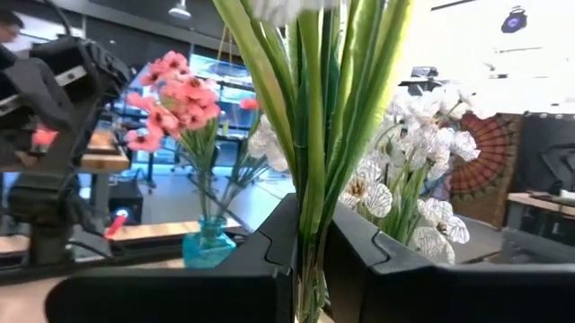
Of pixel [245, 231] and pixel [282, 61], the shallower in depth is pixel [282, 61].
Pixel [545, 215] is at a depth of 231.6 cm.
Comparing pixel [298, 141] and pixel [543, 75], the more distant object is pixel [543, 75].
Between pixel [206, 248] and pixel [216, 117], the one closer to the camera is pixel [216, 117].
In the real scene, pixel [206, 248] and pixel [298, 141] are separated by 40.8 cm, point to point.
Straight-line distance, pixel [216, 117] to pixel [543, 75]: 526.7 cm.
